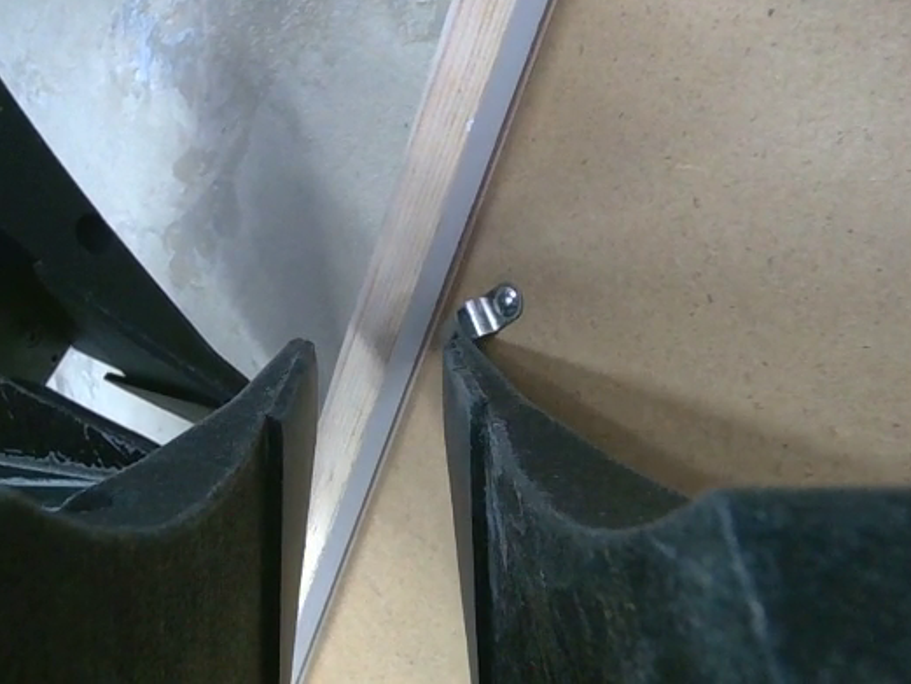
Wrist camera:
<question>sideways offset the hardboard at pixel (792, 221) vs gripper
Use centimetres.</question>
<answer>right: 5.8 cm</answer>
